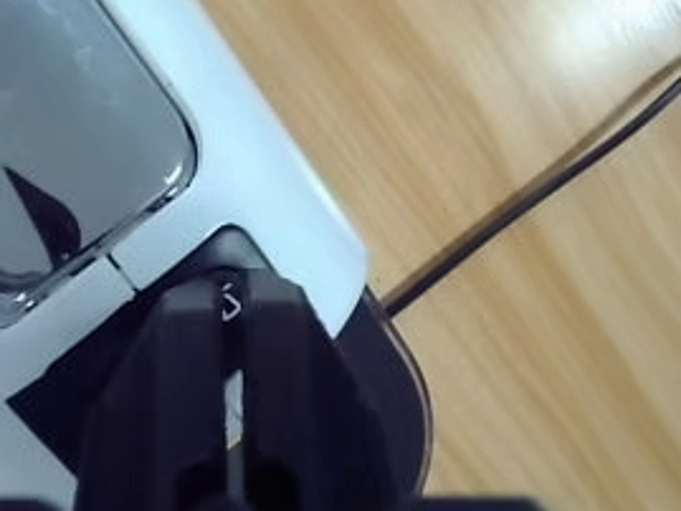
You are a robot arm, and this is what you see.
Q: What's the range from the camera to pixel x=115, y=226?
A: 4.7 inches
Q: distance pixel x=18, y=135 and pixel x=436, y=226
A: 11.7 inches
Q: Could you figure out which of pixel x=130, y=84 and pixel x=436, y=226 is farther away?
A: pixel x=436, y=226
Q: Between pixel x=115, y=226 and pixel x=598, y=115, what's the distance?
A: 14.3 inches
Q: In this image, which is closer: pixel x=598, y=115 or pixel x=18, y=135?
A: pixel x=18, y=135
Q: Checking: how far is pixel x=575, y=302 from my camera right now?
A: 17.0 inches
